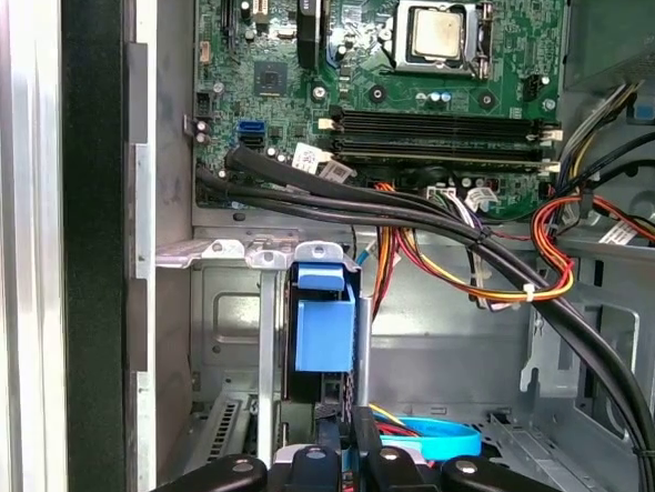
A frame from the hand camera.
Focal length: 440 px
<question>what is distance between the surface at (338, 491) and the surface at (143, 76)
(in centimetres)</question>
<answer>13.4 centimetres</answer>
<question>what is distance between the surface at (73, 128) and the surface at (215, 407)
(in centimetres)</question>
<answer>22.3 centimetres</answer>
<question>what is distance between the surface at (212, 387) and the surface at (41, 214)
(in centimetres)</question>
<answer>17.3 centimetres</answer>
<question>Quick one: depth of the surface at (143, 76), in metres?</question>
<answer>0.142 metres</answer>
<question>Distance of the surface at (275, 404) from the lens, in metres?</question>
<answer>0.171 metres</answer>
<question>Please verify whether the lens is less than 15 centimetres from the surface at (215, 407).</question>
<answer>no</answer>
